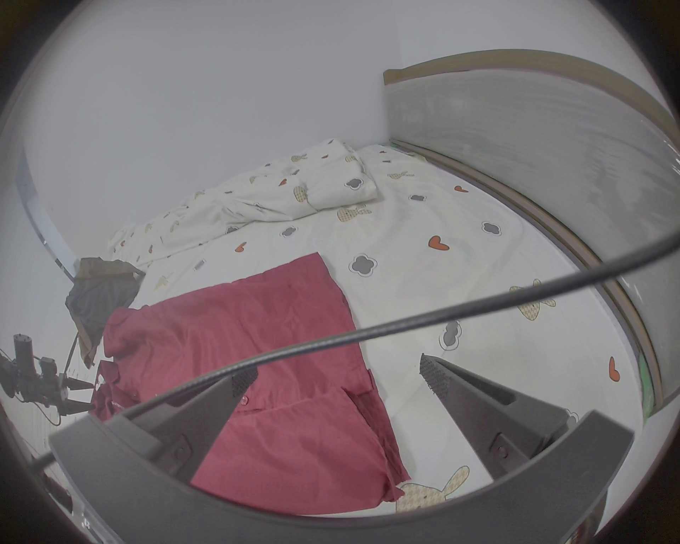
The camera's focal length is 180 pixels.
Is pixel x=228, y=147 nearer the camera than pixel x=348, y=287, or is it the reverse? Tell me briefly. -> Depth-wise, of pixel x=228, y=147 and pixel x=348, y=287, the nearer is pixel x=348, y=287.
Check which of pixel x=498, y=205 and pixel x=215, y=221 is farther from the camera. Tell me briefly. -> Between pixel x=498, y=205 and pixel x=215, y=221, the object deeper in the scene is pixel x=215, y=221.
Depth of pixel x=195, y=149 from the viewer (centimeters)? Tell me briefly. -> Pixel x=195, y=149 is at a depth of 70.8 centimeters.
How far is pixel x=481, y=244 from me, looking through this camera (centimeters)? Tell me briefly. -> Seen from the camera, pixel x=481, y=244 lies at a depth of 28.6 centimeters.
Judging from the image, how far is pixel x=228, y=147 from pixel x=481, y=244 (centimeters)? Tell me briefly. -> Measured point to point, pixel x=228, y=147 and pixel x=481, y=244 are 115.1 centimeters apart.
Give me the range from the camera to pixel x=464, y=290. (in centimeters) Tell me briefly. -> The camera is separated from pixel x=464, y=290 by 23.6 centimeters.
